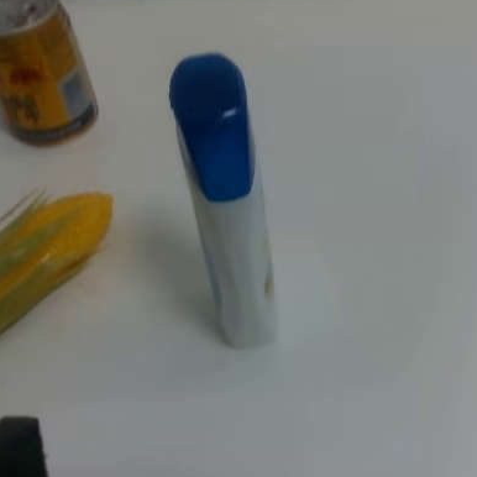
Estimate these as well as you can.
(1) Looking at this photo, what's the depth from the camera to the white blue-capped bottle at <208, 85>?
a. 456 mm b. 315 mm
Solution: b. 315 mm
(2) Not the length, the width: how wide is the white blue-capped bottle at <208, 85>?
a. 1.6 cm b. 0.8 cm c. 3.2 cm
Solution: c. 3.2 cm
